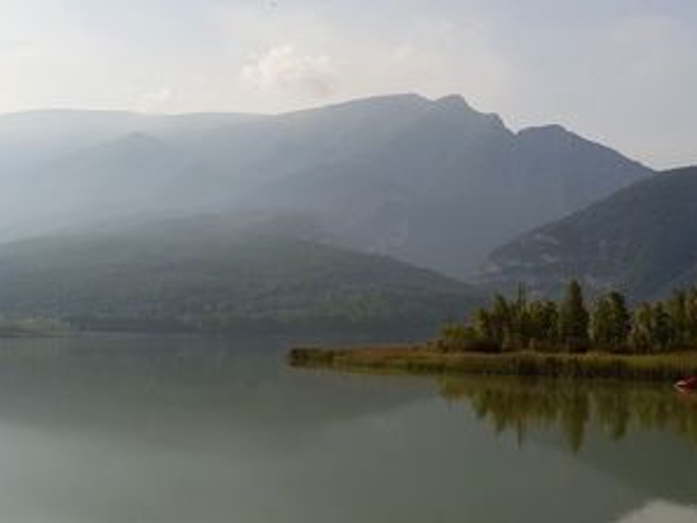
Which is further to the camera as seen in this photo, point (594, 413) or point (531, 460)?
point (594, 413)

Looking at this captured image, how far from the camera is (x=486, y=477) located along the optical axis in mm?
35675

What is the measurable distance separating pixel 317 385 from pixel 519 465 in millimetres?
40184

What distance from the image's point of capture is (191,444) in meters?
44.5

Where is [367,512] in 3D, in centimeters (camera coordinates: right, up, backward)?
(50, -652, -2932)

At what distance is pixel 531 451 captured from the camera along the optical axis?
42.2m

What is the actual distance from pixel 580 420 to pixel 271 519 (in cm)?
2787

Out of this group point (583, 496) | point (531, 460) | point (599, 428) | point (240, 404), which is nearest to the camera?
point (583, 496)

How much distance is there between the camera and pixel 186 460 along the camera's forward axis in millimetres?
39289

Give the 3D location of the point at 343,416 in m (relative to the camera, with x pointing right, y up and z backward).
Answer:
(-0.21, -7.82, -57.08)

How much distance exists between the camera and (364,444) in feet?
148

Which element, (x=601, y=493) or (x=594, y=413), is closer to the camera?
(x=601, y=493)

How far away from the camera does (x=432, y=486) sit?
33.7 meters

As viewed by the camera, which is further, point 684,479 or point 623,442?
point 623,442

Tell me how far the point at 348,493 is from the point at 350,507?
97.4 inches

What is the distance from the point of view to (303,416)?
56516 millimetres

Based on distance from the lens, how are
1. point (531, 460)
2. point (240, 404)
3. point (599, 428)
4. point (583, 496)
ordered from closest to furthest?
point (583, 496), point (531, 460), point (599, 428), point (240, 404)

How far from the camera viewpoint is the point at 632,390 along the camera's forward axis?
7111 cm

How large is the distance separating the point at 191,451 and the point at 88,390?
119ft

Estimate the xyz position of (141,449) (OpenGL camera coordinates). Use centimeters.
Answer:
(-765, -701, -4291)

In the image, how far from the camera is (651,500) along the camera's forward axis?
31.3 metres

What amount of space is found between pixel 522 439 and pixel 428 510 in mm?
16949

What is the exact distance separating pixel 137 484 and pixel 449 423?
21510 millimetres
